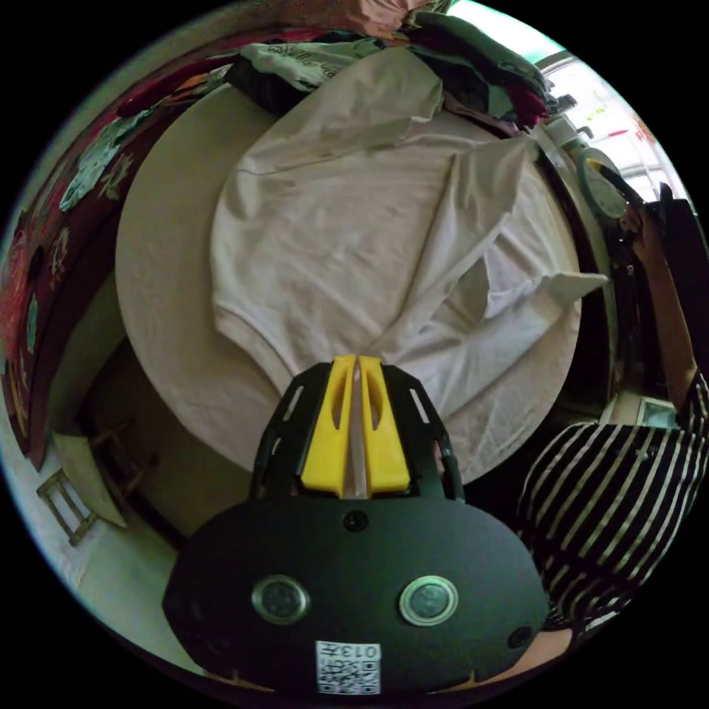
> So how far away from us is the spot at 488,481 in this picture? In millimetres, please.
317 millimetres.
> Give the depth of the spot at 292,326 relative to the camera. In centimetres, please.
18.4 centimetres.
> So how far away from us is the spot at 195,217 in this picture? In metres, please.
0.147 metres.
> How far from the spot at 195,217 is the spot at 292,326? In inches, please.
6.7 inches.
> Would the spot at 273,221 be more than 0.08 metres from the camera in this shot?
Yes.
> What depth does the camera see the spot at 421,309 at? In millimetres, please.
203 millimetres.
